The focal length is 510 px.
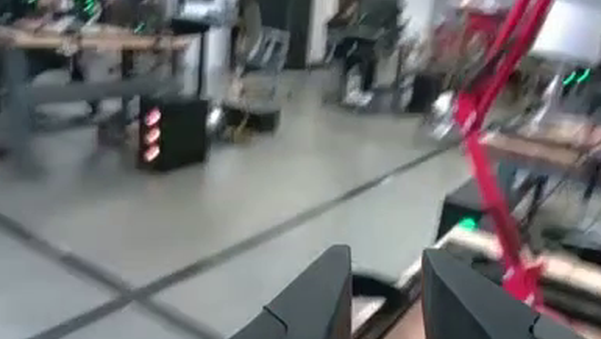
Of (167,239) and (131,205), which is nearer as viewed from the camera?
(167,239)

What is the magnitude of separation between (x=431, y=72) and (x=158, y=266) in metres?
4.064

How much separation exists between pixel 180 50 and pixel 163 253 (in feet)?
6.595

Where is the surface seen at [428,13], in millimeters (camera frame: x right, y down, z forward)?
(1366, -1658, 5311)

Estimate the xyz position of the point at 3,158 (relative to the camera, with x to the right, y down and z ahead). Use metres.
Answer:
(-1.943, -0.069, 3.522)

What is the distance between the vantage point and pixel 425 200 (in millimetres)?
3462

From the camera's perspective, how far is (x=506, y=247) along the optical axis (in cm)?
52.3

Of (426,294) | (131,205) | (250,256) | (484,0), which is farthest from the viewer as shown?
(484,0)

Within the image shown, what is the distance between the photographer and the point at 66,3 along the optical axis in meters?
3.436

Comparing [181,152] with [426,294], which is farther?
[181,152]

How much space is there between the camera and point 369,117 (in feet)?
18.599

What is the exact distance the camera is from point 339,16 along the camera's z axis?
210.55 inches

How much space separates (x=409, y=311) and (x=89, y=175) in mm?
3153

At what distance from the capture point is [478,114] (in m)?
0.571

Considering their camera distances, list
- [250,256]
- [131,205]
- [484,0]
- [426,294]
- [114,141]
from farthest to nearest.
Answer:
[484,0] > [114,141] > [131,205] > [250,256] > [426,294]

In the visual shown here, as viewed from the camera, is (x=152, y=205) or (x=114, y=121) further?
(x=114, y=121)

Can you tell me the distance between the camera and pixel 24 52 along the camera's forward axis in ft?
10.750

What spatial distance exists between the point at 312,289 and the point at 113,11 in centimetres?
389.0

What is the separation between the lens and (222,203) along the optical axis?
3.132m

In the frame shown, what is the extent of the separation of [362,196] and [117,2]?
2.130 metres

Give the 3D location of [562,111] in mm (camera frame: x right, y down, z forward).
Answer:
(1021, -226, 1881)

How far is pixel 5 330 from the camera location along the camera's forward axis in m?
1.830

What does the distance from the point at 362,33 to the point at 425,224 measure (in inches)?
115.22
